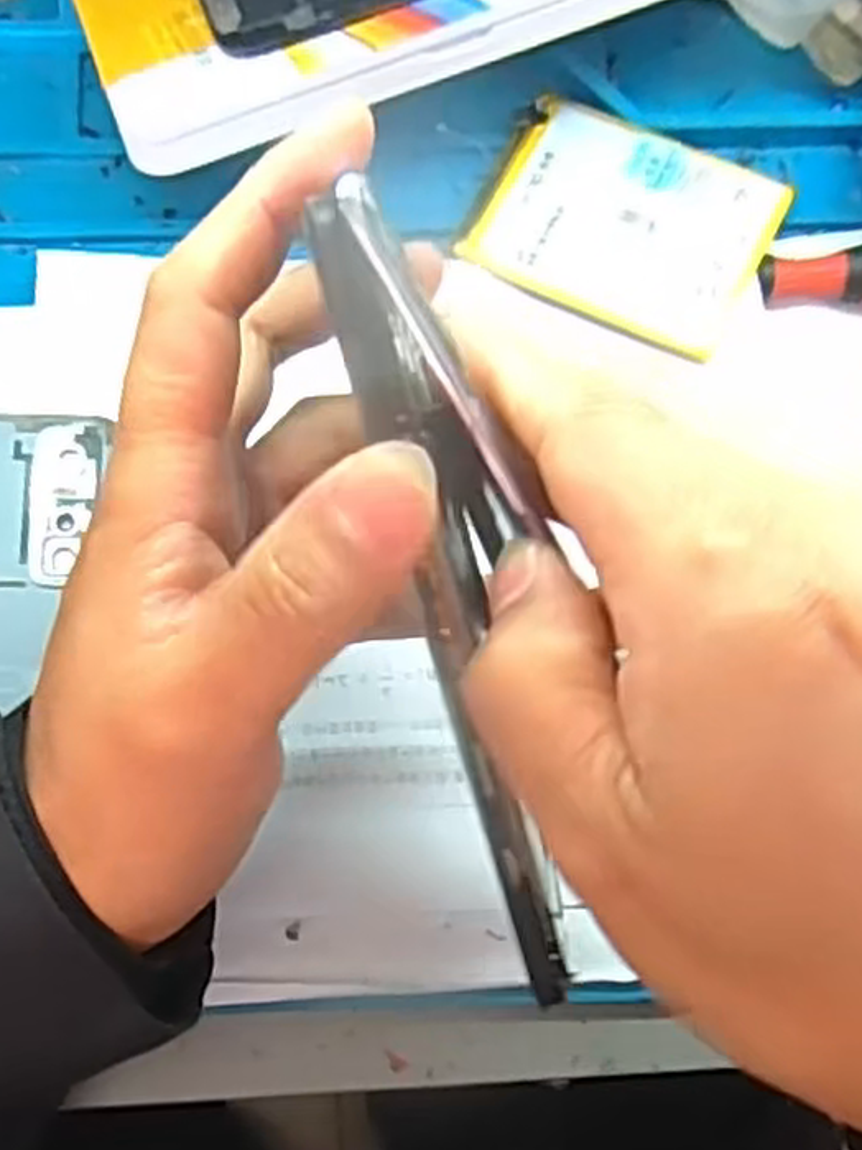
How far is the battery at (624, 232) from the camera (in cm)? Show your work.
Opposite edges: (500, 175), (757, 282)
Real span ~ 8.2 cm
Apparent span = sqrt((757 - 500)**2 + (282 - 175)**2) = 278 px
Focal length ~ 1150 px
Depth = focal length * real span / apparent span = 1150 * 8.2 / 278 = 33.9 cm
